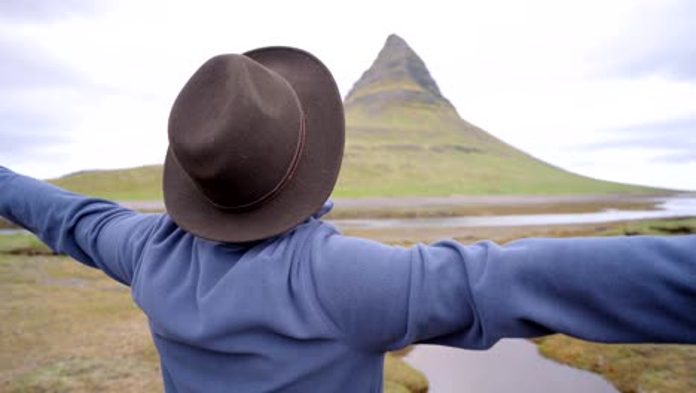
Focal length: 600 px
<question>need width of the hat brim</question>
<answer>~12.2 inches</answer>
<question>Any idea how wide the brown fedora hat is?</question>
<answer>~12.1 inches</answer>
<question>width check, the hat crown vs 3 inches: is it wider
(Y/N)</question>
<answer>Y</answer>
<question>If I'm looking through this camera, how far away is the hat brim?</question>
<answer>~35.2 inches</answer>
